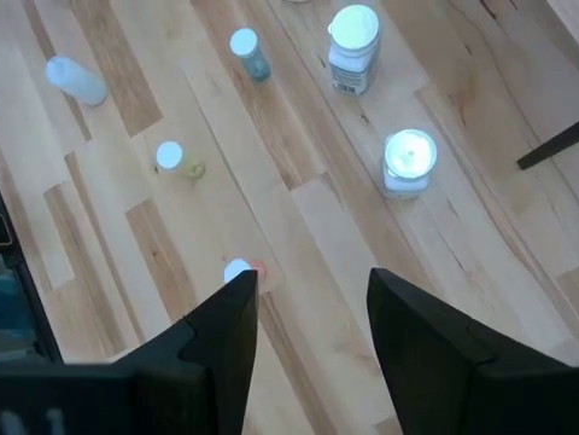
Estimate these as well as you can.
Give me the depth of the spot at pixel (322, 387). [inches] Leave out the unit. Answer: 15.1
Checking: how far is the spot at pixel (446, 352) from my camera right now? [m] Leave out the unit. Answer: 0.066
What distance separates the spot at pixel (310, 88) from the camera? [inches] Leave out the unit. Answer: 16.3
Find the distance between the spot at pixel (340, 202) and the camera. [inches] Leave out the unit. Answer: 15.6
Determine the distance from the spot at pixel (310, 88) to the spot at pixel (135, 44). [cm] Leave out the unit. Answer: 22.2
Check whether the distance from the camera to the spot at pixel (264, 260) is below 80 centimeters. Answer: yes
